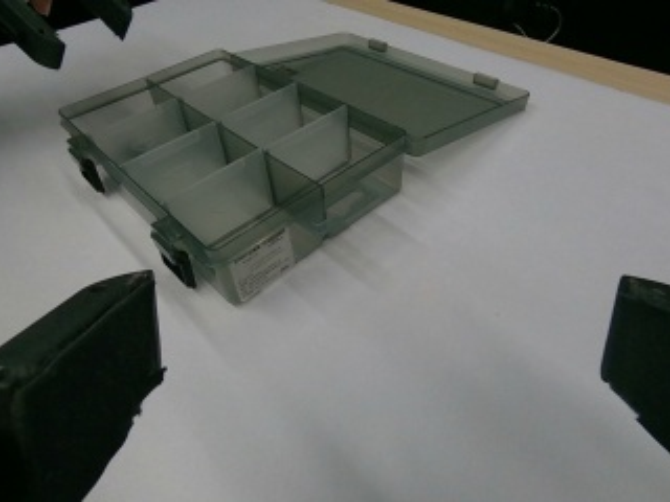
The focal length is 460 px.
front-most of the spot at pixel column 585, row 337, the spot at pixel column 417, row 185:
The spot at pixel column 585, row 337.
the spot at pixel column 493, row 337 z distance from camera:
0.20 metres.
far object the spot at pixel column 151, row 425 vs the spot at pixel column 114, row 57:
The spot at pixel column 114, row 57.
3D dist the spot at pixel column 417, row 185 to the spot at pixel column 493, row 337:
0.12 metres.
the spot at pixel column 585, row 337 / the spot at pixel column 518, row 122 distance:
0.18 metres.
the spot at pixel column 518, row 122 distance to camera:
0.33 metres.
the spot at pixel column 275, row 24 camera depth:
0.51 metres.
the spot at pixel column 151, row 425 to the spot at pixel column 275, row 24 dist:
0.46 metres.
